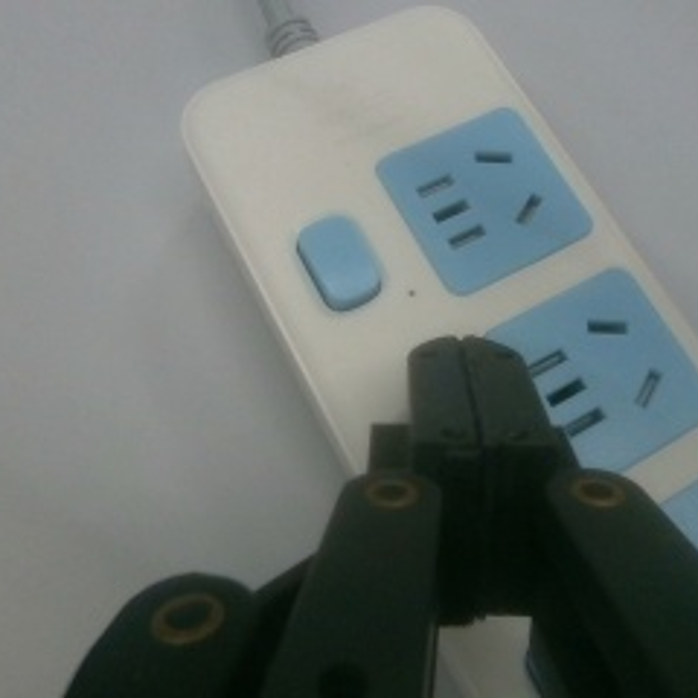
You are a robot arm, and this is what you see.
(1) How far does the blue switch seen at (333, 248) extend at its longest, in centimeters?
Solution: Best guess, 1.8 cm.
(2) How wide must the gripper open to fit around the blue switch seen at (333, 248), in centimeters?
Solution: I'd estimate 1.3 cm.
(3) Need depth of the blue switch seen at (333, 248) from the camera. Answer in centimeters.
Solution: It's roughly 12.0 cm from the lens.
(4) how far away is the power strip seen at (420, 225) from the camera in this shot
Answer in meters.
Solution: Around 0.124 m.
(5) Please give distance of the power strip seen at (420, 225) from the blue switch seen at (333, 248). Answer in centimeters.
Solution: approx 1.8 cm
